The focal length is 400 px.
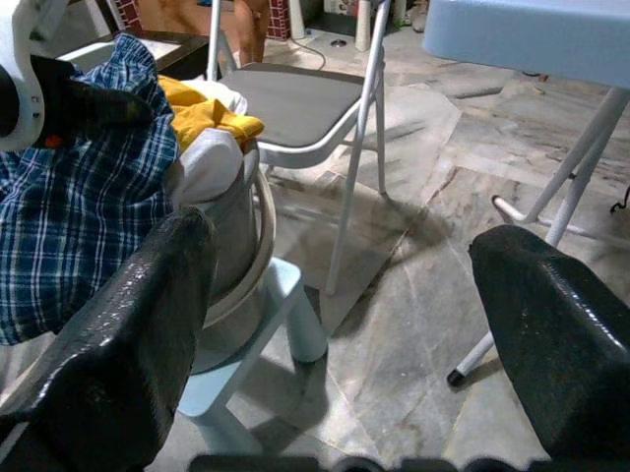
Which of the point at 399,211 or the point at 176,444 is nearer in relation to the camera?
the point at 176,444

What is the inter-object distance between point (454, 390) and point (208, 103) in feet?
2.410

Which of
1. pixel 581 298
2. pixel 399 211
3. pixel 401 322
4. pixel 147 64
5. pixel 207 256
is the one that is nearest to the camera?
pixel 581 298

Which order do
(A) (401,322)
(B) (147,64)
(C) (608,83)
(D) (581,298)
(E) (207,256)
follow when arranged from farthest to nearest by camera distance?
(A) (401,322) → (B) (147,64) → (C) (608,83) → (E) (207,256) → (D) (581,298)

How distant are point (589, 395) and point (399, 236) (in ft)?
3.487

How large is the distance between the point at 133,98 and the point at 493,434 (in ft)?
2.724

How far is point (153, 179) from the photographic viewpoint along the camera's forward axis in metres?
0.354

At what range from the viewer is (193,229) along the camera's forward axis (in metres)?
0.087

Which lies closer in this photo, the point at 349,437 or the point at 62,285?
the point at 62,285

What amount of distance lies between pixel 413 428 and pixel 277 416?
28.0 cm

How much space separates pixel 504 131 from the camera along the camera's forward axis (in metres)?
1.369

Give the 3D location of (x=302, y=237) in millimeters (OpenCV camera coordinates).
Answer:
(-38, 12, 1136)

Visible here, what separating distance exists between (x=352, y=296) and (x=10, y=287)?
0.771 metres

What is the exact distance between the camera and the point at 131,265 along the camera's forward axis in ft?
0.232

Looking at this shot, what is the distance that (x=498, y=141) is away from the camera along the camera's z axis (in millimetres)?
1341

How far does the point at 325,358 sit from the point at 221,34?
0.828m

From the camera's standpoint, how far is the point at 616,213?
108.0cm

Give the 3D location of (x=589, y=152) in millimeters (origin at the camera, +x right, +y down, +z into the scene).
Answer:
(468, -139, 674)

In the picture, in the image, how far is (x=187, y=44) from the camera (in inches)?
43.09

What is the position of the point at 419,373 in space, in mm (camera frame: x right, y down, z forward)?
(225, 303, 856)

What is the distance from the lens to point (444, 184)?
48.23 inches

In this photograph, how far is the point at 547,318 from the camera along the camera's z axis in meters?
0.071

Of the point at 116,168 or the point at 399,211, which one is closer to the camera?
the point at 116,168
